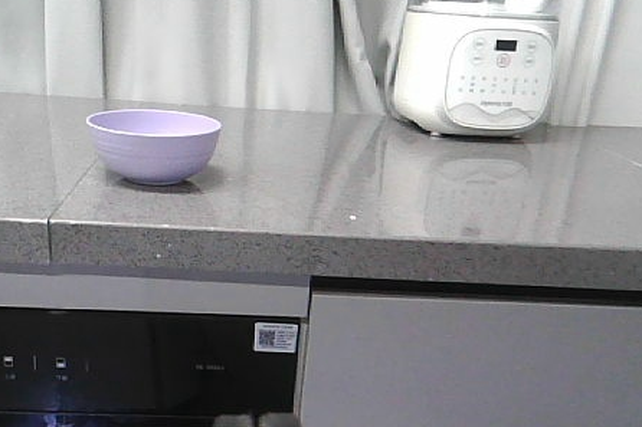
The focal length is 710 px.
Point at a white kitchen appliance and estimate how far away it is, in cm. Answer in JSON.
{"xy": [475, 63], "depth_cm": 95.9}
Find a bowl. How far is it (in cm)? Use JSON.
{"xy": [151, 145], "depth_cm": 65.5}
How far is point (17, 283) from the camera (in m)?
0.63
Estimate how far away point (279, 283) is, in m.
0.64
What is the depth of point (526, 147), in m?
1.00
